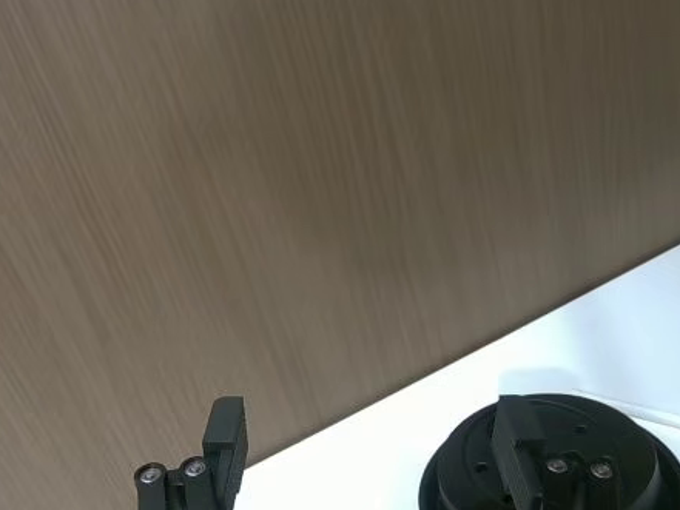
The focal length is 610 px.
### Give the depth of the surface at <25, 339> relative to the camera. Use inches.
13.1 inches

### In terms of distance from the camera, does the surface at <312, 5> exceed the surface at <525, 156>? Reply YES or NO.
NO

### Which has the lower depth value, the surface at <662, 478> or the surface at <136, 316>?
the surface at <662, 478>

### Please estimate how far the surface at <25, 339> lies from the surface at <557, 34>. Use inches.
15.5 inches

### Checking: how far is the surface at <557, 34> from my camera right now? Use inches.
16.9 inches

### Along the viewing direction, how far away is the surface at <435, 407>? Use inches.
16.5 inches

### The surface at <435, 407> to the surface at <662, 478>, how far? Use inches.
9.2 inches

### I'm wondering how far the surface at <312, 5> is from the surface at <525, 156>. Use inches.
7.4 inches

